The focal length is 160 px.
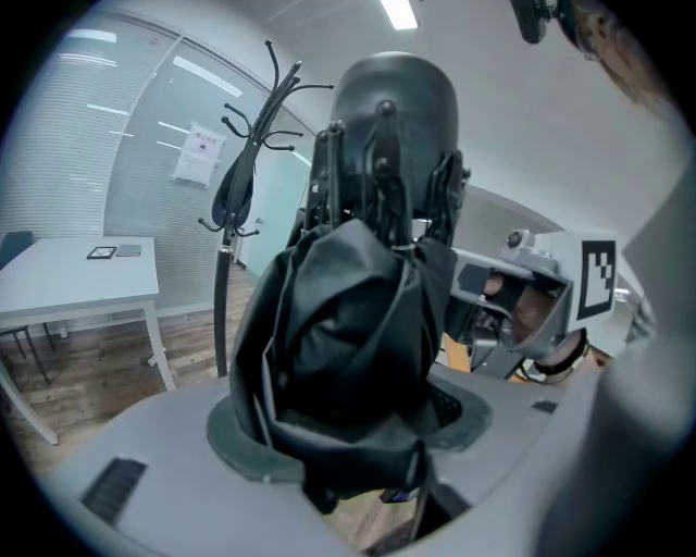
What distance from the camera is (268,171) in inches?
93.13

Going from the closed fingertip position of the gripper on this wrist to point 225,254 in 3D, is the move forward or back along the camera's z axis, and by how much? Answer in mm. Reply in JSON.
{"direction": "forward", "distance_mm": 379}

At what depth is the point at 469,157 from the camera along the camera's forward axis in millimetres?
1385

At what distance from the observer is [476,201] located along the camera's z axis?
143.3 centimetres

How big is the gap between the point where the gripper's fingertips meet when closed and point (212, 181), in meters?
1.826

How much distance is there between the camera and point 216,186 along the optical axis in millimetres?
1129

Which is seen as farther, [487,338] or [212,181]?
[212,181]

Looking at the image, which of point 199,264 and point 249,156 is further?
point 199,264

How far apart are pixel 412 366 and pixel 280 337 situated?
63 mm

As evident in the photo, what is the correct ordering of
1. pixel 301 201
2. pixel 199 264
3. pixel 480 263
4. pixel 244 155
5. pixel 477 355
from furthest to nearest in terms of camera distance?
pixel 301 201
pixel 199 264
pixel 244 155
pixel 477 355
pixel 480 263

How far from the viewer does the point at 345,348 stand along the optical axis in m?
0.065

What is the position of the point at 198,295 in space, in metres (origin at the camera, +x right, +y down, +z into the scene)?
(-1.603, 0.169, 1.359)

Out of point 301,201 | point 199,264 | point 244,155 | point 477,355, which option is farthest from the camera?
point 301,201

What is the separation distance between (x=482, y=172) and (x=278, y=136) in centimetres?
292.9

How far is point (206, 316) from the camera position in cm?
137.7

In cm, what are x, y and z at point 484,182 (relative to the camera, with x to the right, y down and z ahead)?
(149.3, -108.2, 134.6)

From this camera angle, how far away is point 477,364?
113mm

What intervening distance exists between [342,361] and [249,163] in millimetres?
648

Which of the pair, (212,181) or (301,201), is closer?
(212,181)

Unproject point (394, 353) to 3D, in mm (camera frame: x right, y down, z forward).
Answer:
(19, 31, 64)

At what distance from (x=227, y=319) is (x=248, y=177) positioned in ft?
5.377

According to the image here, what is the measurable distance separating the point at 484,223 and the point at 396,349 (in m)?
2.081

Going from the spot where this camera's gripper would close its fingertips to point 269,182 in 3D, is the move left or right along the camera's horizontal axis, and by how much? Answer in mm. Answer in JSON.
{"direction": "left", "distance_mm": 1383}

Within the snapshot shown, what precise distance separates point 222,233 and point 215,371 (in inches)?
50.21

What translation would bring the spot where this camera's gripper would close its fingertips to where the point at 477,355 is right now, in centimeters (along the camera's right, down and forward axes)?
(10.2, 1.2, 0.2)

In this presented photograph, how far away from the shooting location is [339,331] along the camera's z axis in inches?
2.55

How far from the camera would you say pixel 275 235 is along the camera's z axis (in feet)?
7.751
